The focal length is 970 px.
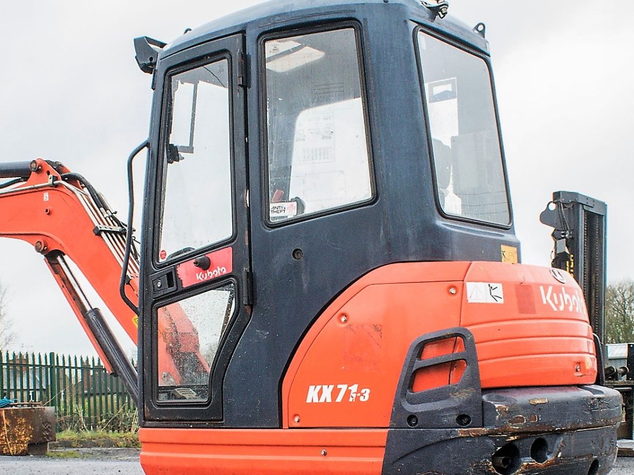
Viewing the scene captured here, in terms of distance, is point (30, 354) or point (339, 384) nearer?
point (339, 384)

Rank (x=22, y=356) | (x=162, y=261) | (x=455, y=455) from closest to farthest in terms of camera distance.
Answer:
(x=455, y=455) < (x=162, y=261) < (x=22, y=356)

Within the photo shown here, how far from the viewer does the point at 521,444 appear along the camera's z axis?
14.2ft

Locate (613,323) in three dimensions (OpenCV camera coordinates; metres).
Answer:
(13.79, 4.04, 46.65)

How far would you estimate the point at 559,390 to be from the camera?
464cm

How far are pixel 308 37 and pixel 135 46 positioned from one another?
129 centimetres

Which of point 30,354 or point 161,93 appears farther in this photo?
point 30,354

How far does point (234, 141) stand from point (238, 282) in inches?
28.6

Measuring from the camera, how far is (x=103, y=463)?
46.6 feet

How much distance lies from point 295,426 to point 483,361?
93 cm

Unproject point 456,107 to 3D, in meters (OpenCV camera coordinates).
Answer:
(0.72, -0.67, 5.18)

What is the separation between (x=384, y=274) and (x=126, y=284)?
6.28ft

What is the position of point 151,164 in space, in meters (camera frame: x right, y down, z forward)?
(-0.91, -0.40, 5.30)

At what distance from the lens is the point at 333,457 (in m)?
4.45

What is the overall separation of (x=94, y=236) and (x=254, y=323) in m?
1.84

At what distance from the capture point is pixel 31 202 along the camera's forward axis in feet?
21.4

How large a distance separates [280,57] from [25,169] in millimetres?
2526

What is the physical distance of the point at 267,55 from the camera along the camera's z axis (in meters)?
5.01

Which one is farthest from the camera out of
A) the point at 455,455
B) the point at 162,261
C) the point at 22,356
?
the point at 22,356

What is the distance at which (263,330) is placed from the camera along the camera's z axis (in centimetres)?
473

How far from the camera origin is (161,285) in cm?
517

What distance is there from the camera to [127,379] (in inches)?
232

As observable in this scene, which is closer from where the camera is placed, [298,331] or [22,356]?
[298,331]
